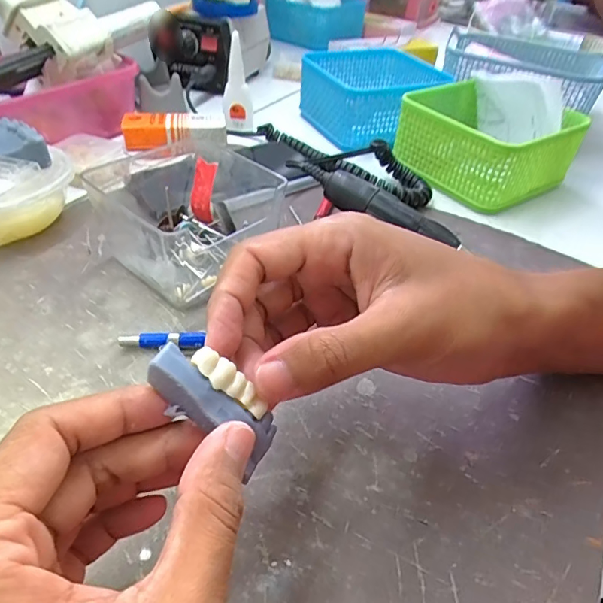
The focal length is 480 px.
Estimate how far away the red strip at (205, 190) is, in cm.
34.0
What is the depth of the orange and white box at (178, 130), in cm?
46.8
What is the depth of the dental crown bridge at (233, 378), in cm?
16.3
